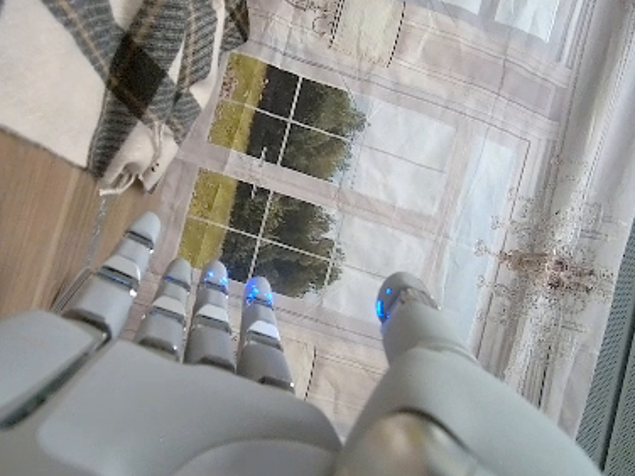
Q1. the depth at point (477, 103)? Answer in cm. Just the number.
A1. 75.1

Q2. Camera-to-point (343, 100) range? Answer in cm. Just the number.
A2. 68.9

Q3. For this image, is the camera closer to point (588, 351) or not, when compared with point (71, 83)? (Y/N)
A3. N.

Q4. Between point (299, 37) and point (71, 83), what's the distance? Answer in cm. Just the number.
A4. 53.3

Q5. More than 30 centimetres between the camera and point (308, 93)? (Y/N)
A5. Y.

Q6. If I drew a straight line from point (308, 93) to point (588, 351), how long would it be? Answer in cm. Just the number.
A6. 66.2

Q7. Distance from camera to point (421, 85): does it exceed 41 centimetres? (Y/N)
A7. Y.

